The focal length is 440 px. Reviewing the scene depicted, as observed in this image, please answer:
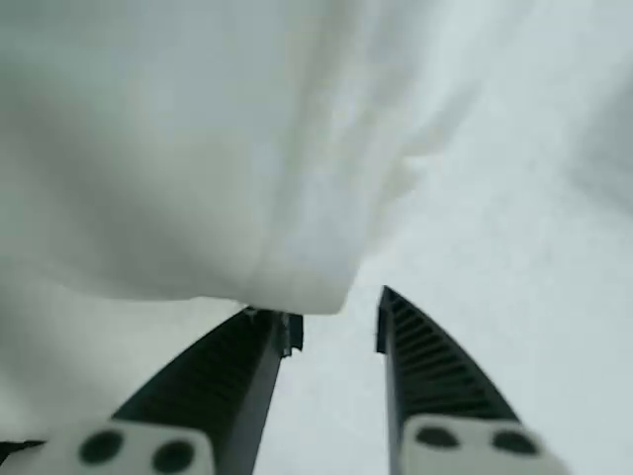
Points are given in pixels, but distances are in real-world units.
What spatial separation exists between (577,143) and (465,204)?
0.030m

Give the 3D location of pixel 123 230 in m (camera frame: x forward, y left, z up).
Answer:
(0.141, 0.065, 0.002)

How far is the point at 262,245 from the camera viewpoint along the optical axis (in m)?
0.139

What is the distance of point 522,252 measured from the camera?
0.423 feet

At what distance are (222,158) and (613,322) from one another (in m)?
0.128

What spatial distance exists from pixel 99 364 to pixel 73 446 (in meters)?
0.116

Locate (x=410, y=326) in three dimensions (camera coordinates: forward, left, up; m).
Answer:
(0.111, -0.021, -0.022)

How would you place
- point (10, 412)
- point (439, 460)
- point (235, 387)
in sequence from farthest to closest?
point (10, 412)
point (235, 387)
point (439, 460)

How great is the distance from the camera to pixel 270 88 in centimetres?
11.6

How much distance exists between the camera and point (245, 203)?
13.5 cm

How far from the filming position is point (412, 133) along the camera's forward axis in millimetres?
116

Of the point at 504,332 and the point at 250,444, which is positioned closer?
the point at 250,444

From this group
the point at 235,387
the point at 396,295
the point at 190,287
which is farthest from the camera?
the point at 190,287

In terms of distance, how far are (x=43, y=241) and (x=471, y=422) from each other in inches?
5.52

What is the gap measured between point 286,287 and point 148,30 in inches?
3.13

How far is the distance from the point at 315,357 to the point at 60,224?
0.095m

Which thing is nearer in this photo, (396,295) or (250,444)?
(250,444)

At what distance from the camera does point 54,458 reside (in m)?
0.069

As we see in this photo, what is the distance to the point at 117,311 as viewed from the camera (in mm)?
161

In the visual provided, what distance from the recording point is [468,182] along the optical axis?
0.394ft

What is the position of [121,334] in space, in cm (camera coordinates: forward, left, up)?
(16.6, 7.7, -3.6)

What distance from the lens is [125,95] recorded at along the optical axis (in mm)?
120

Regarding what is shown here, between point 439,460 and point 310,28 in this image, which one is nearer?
point 439,460
